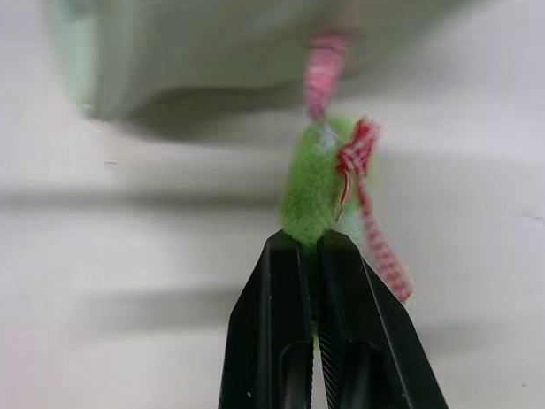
the green plush keychain at (313,193) to the spot at (353,200) dist (metres) = 0.024
measured depth of the spot at (278,289) (metres) = 0.068
distance from the spot at (114,301) to the spot at (278,289) (metres) = 0.078
the spot at (229,337) observed depth (metres) = 0.064
3D distance between the spot at (289,258) and the spot at (172,285) (metres) = 0.065
the green plush keychain at (313,193) depth from viewpoint (metres) = 0.086
depth of the spot at (289,258) (metres) = 0.075
the spot at (353,200) z distance from camera (metres) = 0.106
